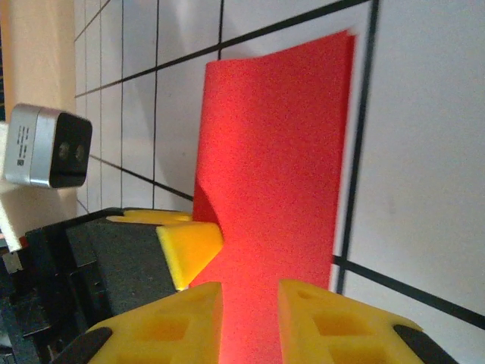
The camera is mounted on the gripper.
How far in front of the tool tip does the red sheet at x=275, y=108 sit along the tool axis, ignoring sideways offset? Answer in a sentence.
The axial distance from the jaws to the red sheet at x=275, y=108 is 7.9 cm.

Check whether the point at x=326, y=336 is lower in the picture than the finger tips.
Yes.

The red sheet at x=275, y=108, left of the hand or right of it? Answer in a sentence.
To line up with the red sheet at x=275, y=108, the gripper must shift right.

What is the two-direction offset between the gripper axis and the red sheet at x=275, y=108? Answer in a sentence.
The in-plane displacement from the gripper axis to the red sheet at x=275, y=108 amounts to 1.4 cm right and 4.1 cm up.

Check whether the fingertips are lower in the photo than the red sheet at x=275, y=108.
Yes.

